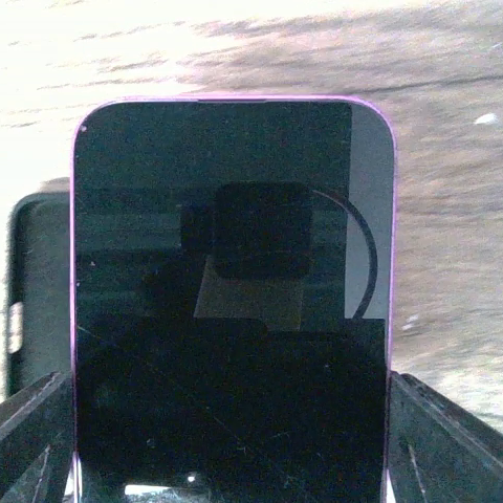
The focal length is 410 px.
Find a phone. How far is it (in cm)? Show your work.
Position in the image: (233, 219)
Endpoints: (72, 298), (390, 300)
Apparent size = √((390 − 72)² + (300 − 298)²) = 318 px
True size ≈ 6.9 cm
Distance = focal length × true size ÷ apparent size = 410 × 6.9 ÷ 318 = 8.9 cm
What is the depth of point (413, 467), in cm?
8.2
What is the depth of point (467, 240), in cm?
12.6
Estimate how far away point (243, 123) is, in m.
0.086
